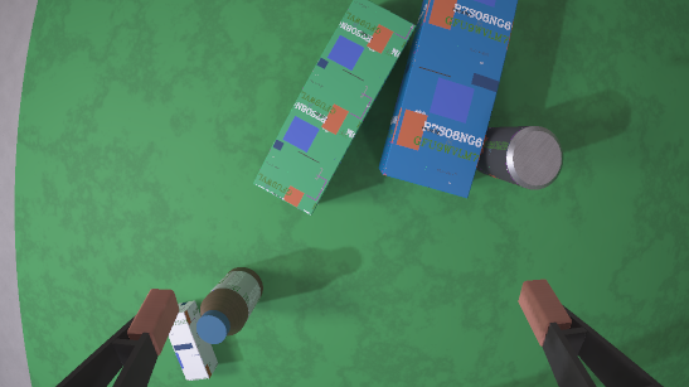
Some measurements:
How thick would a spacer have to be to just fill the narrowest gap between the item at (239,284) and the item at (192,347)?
Around 4cm.

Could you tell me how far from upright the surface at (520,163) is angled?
Around 89°.

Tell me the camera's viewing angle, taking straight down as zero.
Around 8°.

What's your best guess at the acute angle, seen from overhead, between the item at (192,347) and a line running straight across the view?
Around 76°.

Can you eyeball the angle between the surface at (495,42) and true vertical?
Around 90°.

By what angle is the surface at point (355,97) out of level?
Around 0°.

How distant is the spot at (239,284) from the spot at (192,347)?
Around 11cm.

